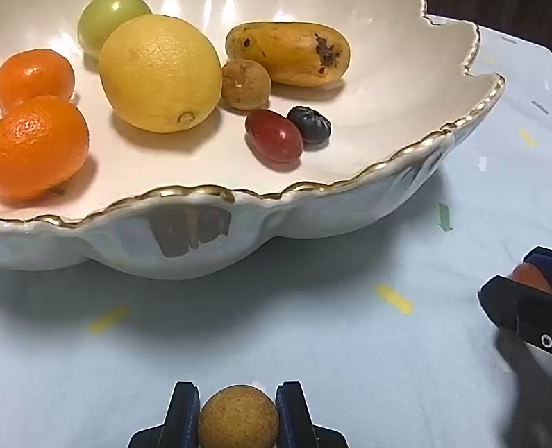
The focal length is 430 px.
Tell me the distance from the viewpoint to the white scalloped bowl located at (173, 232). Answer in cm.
8.7 centimetres
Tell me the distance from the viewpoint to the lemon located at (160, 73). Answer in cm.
16.4 centimetres
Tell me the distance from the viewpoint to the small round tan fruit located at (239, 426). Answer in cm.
9.9 centimetres
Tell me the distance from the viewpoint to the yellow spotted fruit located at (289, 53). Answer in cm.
20.3 centimetres
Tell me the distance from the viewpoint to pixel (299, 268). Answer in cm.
15.5 centimetres
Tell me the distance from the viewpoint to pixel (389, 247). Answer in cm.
16.6 centimetres
